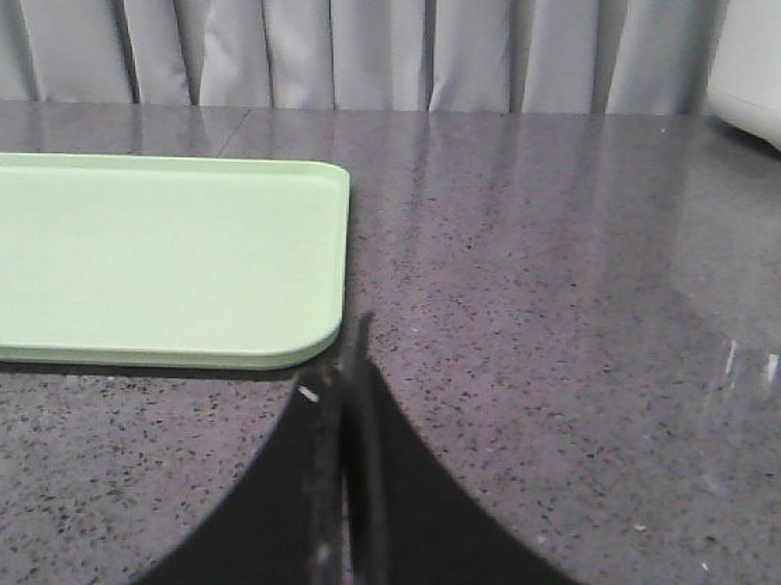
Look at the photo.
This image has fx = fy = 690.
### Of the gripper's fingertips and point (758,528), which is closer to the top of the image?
the gripper's fingertips

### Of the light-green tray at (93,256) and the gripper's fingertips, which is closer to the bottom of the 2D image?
the gripper's fingertips

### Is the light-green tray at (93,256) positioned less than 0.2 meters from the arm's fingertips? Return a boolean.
false

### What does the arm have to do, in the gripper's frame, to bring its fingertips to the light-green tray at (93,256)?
0.134 meters left, 0.078 meters down, 0.258 meters forward

